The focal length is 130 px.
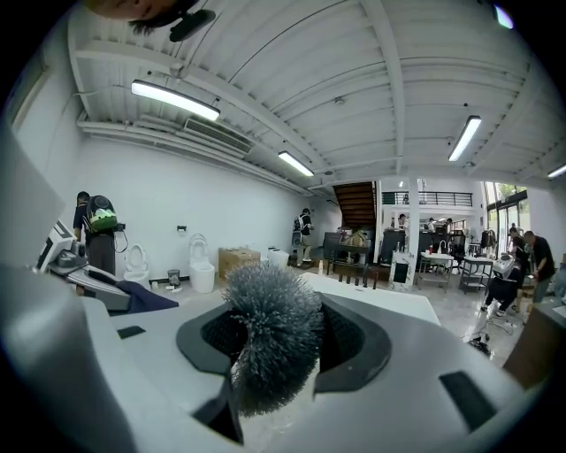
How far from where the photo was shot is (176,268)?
206.3cm

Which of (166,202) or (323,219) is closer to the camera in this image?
(166,202)

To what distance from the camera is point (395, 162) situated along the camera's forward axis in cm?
245.1

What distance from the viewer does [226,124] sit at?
5.566 feet

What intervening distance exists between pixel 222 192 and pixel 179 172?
0.950 m

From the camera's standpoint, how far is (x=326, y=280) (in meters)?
1.524

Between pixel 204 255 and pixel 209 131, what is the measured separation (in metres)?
2.163

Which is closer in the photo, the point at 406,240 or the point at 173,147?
the point at 173,147

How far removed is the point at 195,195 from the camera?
2296 mm

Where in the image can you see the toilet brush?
(270, 340)

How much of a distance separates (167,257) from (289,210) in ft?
11.504

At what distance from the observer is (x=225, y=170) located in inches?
106.13

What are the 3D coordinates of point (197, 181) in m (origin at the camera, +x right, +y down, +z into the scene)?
(-1.699, -0.889, 2.289)

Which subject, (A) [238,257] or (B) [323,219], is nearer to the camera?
(A) [238,257]

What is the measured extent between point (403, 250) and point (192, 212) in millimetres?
4658

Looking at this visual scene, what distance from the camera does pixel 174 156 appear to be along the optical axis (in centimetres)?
189.6

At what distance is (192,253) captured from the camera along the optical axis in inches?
84.39

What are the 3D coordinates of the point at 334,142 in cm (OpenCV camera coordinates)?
(97.3, -161.7, 222.9)
